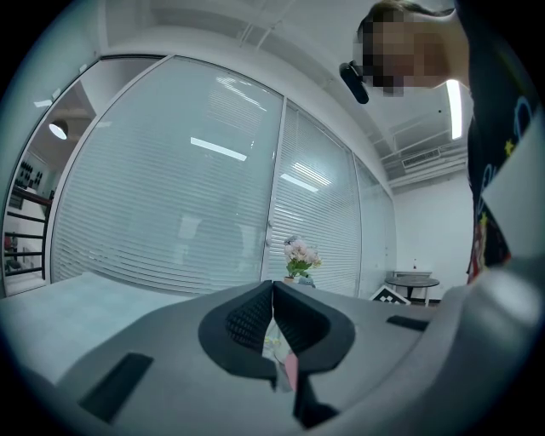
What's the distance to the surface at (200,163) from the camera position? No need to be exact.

I'd estimate 21 inches.

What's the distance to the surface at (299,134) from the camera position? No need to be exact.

I'd estimate 37 inches.

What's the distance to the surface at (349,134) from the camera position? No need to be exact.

I'd estimate 60 inches.

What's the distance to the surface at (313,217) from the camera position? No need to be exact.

I'd estimate 33 inches.

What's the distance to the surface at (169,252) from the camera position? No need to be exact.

I'd estimate 17 inches.

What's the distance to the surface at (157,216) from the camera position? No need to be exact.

I'd estimate 16 inches.

